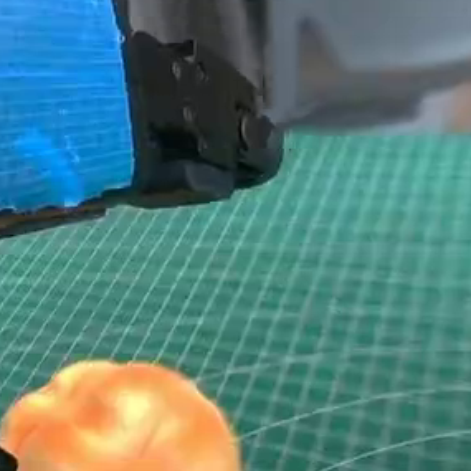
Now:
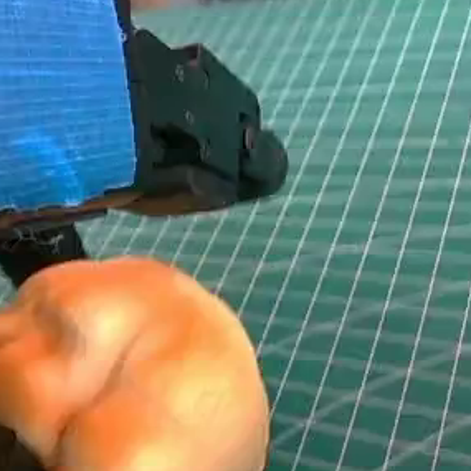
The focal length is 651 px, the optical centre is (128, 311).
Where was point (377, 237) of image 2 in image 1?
[321, 351]
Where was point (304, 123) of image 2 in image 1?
[267, 247]
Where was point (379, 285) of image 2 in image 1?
[322, 391]
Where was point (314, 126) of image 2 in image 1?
[275, 251]
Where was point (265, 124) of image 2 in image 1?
[234, 246]
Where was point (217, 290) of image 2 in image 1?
[194, 386]
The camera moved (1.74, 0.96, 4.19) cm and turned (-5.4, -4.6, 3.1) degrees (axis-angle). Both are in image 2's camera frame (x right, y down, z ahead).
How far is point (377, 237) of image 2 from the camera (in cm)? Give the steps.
Same point in image 1: (321, 351)
Lens distortion: small
Without the rotation = (321, 351) rotated by (5.4, 4.6, -3.1) degrees = (380, 278)
Disparity in y = 278 - 237 = 41 px
Pixels from centre = 278 - 311 = -33 px
Depth = (focal length × move down - pixels from centre × move ahead) / disparity = (651 × 0.96 - (-33) × 4.19) / 41 = (624.96 - (-138.27)) / 41 = 763.23 / 41 = 18.6 cm
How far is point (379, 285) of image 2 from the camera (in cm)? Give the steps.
Same point in image 1: (322, 391)
Lens distortion: small
Without the rotation = (322, 391) rotated by (5.4, 4.6, -3.1) degrees = (381, 318)
Disparity in y = 318 - 285 = 33 px
Pixels from centre = 318 - 311 = 7 px
Depth = (focal length × move down - pixels from centre × move ahead) / disparity = (651 × 0.96 - 7 × 4.19) / 33 = (624.96 - 29.33) / 33 = 595.63 / 33 = 18.0 cm
